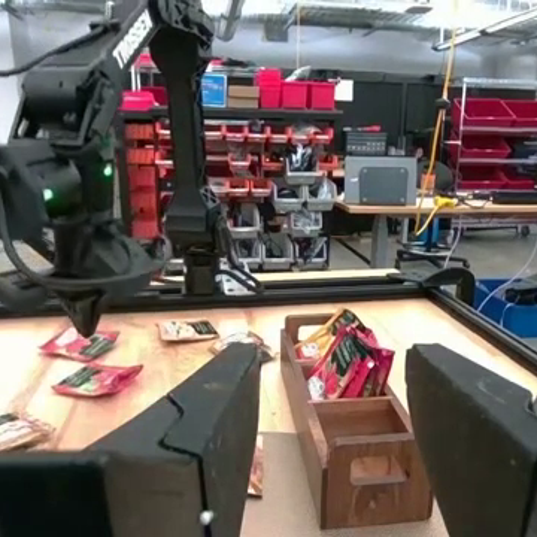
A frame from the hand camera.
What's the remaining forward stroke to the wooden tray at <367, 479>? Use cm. That'd be 16.4 centimetres.
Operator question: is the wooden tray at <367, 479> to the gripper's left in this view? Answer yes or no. No
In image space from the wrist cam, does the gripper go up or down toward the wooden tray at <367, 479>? Move the hand down.
